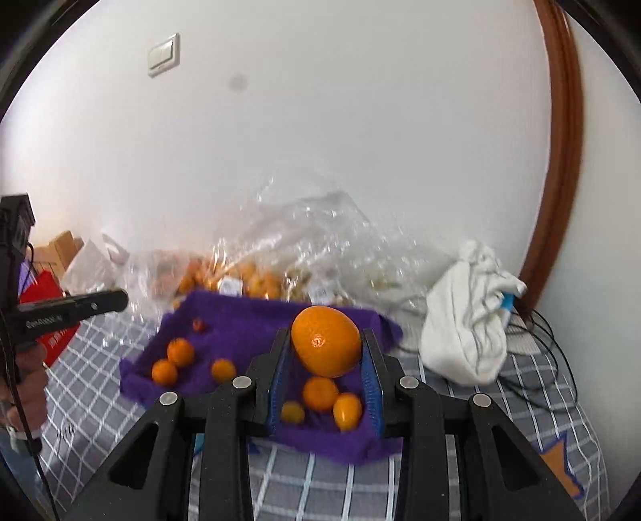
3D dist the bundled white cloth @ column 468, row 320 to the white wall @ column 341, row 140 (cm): 34.7
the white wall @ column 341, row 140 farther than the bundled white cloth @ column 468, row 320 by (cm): 9.8
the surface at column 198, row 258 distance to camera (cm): 51.8
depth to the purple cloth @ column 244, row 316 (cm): 40.0
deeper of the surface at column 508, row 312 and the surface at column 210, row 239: surface at column 210, row 239
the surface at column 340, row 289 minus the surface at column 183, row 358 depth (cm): 11.6
